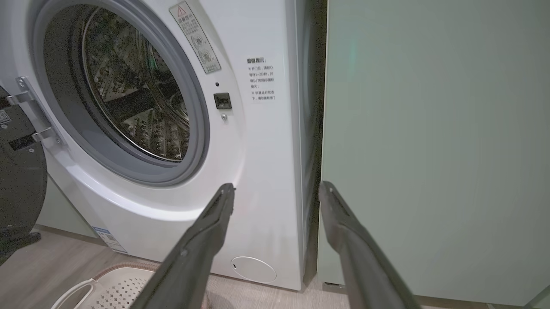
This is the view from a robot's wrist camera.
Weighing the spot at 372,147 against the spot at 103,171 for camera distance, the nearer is the spot at 372,147.
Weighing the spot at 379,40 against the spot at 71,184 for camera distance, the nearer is the spot at 379,40.
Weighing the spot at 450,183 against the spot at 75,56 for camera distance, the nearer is the spot at 450,183.
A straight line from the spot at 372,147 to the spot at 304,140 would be 0.089 m long.
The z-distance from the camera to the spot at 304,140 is 0.297 m.
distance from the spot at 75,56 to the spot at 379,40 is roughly 0.514 m
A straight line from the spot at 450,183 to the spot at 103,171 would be 0.631 m long.
